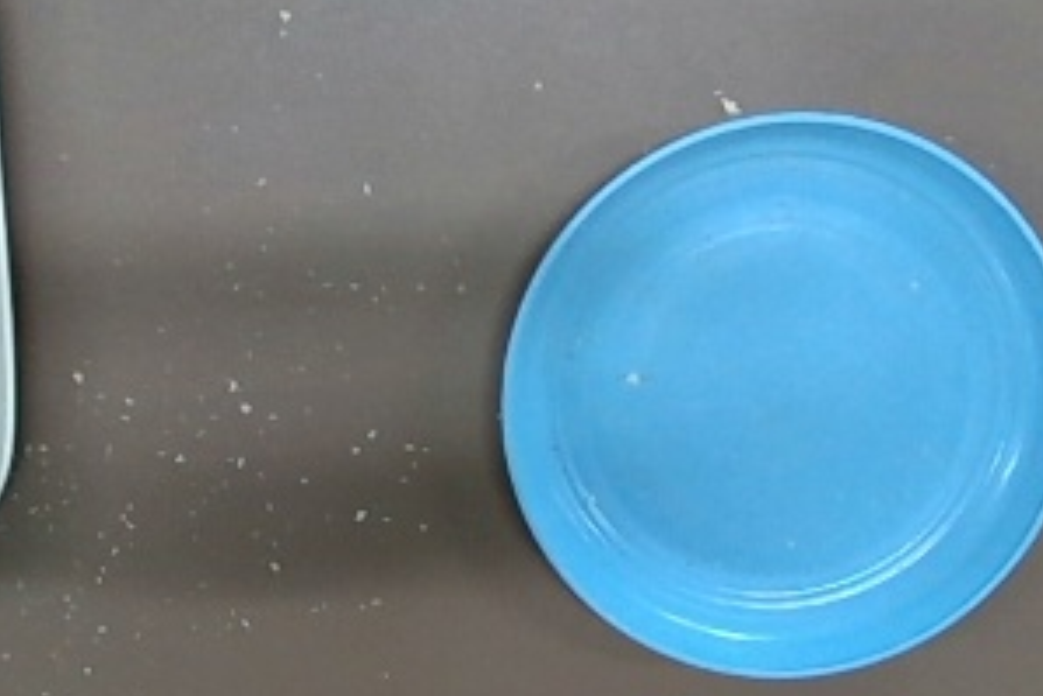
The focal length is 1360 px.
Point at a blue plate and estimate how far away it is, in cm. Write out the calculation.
Position in the image: (792, 386)
Edges: (792, 113), (792, 676)
Apparent size = 676 - 113 = 563 px
Physical size ≈ 19.8 cm
Distance from the camera = focal length * physical size / apparent size = 1360 * 19.8 / 563 = 47.8 cm
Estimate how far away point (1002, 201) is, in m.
0.45
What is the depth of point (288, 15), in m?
0.46
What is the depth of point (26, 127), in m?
0.46
